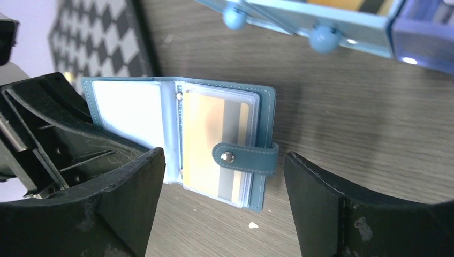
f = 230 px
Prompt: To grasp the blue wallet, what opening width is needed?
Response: 0.09 m.

